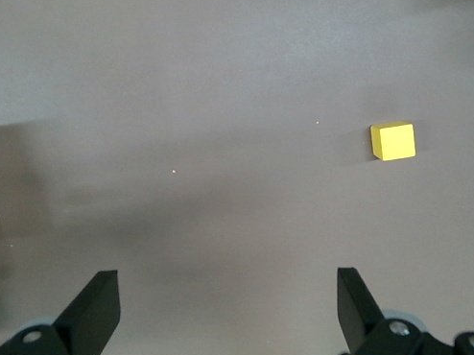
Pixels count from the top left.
fingertips to the yellow block seen at (391, 138) under 70 centimetres? Reply YES or NO. YES
